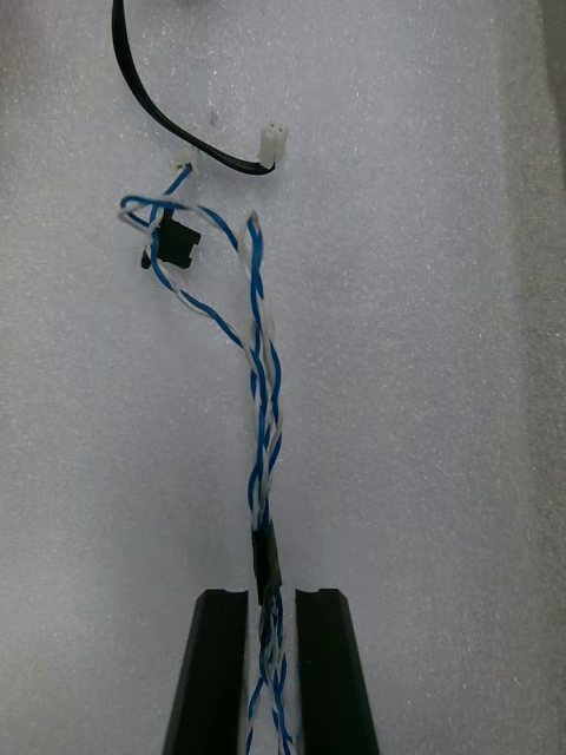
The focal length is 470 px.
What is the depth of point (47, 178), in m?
0.108
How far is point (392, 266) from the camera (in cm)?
10.8
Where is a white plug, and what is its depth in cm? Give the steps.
Pixel: (275, 148)
Opposite edges: (269, 169), (275, 124)
Size in the image = √((275 - 269)² + (169 - 124)²) = 45 px
Actual size ≈ 1.0 cm
Distance = focal length × actual size / size in the image = 470 × 1.0 / 45 = 10.4 cm
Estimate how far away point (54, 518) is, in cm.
11.4
